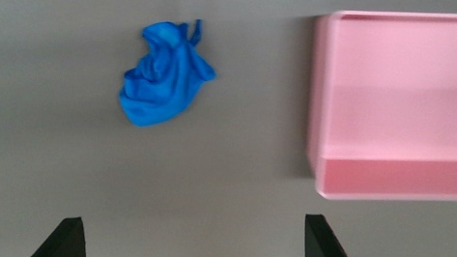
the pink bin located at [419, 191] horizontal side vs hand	right
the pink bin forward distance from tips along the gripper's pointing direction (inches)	12.4
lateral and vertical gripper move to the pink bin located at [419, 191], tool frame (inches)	11.0 right, 4.6 down
